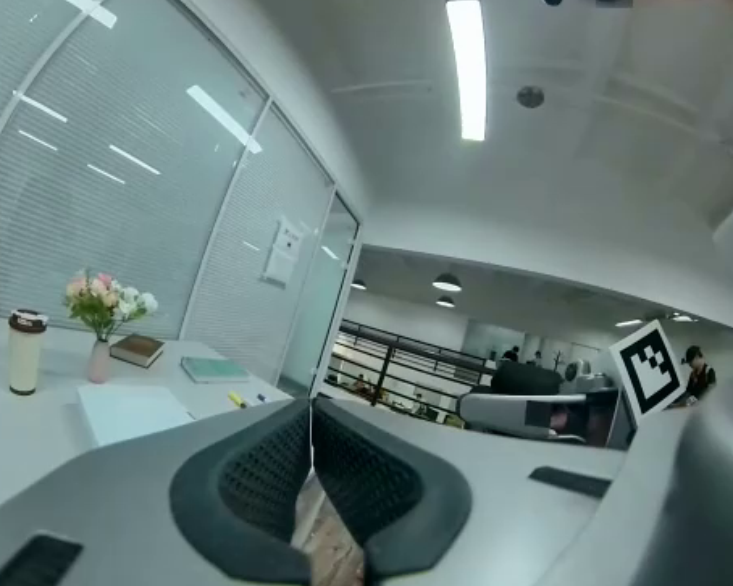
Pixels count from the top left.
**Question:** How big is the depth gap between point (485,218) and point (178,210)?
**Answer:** 205 cm

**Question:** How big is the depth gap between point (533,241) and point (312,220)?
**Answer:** 62 cm

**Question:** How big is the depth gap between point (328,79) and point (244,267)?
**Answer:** 35 cm

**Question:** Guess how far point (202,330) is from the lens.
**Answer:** 125 cm

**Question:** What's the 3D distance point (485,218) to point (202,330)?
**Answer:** 326 cm

